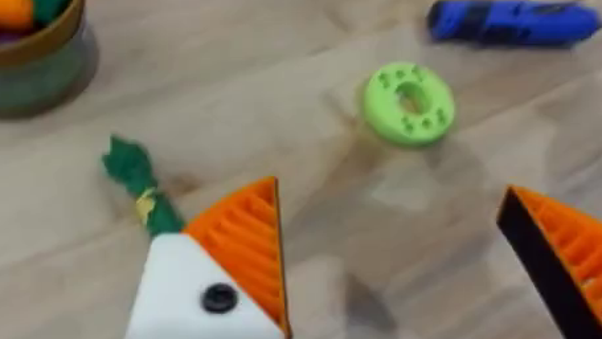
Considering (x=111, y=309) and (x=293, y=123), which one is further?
(x=293, y=123)

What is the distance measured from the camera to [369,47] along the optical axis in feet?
1.73

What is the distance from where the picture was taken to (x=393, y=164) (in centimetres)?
46.3

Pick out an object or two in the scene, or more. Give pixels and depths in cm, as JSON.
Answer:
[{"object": "vegetable", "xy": [140, 182], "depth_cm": 37.2}]

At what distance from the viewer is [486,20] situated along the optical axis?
1.727ft

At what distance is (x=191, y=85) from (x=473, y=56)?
32.1 cm

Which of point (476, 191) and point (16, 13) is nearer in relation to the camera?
point (16, 13)

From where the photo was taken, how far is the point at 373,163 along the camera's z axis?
458mm

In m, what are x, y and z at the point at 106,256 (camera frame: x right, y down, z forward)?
(-0.148, 0.066, 0.359)

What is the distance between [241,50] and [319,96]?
90 mm

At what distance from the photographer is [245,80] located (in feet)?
1.53

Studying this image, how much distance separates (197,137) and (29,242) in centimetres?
15.8

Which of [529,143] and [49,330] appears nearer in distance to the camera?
[49,330]

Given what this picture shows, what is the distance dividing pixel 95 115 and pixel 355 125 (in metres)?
0.24

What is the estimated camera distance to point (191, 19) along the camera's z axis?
48.8cm

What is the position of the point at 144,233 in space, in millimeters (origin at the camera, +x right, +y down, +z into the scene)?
(-123, 51, 374)

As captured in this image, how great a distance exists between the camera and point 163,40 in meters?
0.47

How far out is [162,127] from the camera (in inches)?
16.59
